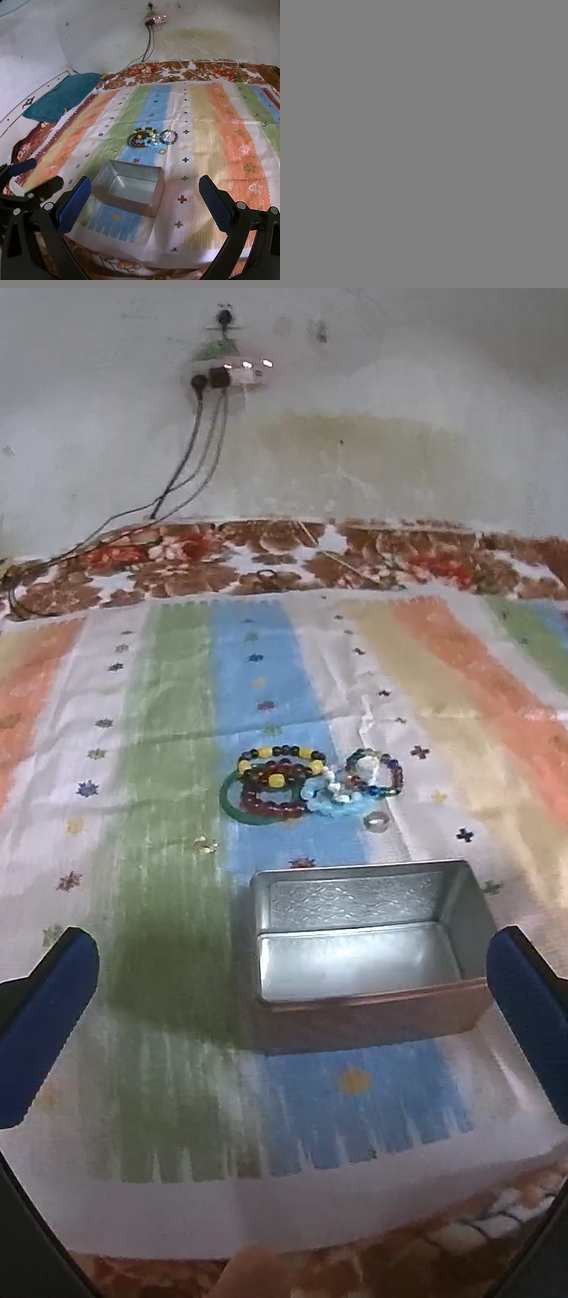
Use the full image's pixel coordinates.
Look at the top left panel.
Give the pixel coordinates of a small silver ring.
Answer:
(161, 151)

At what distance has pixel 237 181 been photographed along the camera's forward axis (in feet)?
0.840

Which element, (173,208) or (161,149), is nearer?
(173,208)

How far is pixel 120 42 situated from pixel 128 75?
315 millimetres

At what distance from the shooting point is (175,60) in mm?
896

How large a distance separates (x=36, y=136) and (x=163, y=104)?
78.5 cm

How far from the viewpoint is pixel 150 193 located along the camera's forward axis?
0.985 ft

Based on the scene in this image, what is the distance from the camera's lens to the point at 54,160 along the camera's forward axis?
475mm

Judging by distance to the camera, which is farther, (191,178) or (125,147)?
(125,147)

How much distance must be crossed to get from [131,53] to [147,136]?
0.881m

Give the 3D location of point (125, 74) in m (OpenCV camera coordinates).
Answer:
(-0.128, -0.539, 1.021)

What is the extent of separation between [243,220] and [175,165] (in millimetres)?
298

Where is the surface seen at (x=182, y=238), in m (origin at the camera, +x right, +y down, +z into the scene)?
(0.077, 0.184, 0.194)

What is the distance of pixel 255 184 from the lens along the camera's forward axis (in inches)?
8.92

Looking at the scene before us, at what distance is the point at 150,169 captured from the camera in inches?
11.50

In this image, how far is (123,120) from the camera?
57.3 centimetres

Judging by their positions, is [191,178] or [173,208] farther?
[191,178]

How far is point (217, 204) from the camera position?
74mm
